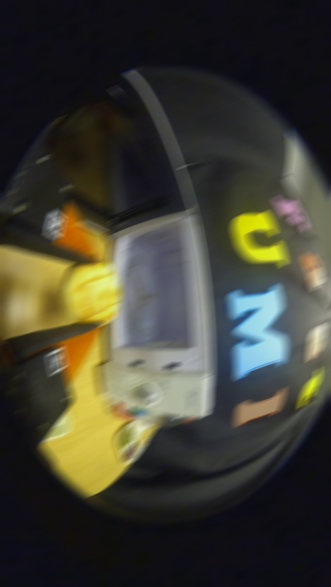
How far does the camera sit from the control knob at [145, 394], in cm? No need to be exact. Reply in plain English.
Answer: The depth at the control knob at [145, 394] is 21 cm.
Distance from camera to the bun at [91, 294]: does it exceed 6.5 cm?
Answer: yes
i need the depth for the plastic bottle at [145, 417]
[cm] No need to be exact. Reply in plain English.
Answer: As far as I can tell, the plastic bottle at [145, 417] is 23 cm from the camera.
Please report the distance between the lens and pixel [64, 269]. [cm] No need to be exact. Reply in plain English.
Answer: Pixel [64, 269] sits 22 cm from the camera.
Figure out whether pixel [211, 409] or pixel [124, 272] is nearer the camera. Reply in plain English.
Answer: Of the two, pixel [124, 272] and pixel [211, 409], the one nearest the camera is pixel [124, 272].
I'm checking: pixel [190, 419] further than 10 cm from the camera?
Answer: yes
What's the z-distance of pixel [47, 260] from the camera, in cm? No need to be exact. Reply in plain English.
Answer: In this image, the depth of pixel [47, 260] is roughly 18 cm.
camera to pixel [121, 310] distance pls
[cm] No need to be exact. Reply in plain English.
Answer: From the viewpoint of this photo, pixel [121, 310] is 31 cm away.
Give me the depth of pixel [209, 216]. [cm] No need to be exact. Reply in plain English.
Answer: The range from the camera to pixel [209, 216] is 66 cm.
